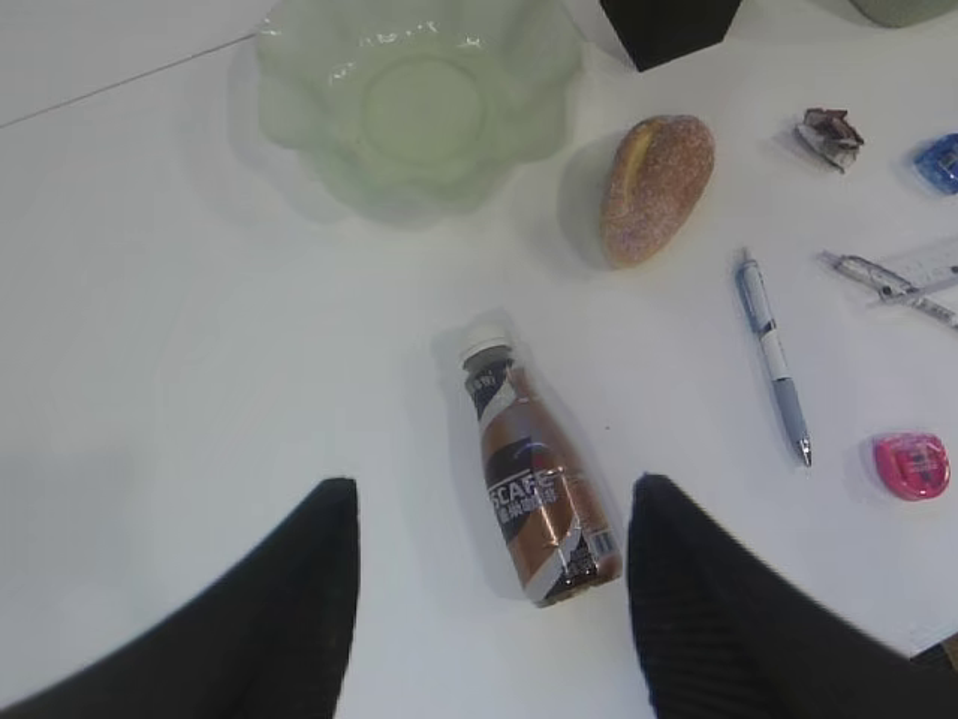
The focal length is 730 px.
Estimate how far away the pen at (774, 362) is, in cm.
47.0
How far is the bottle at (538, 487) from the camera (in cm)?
42.0
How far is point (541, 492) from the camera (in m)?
0.402
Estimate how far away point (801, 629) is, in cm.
7.6
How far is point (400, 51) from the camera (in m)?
0.553
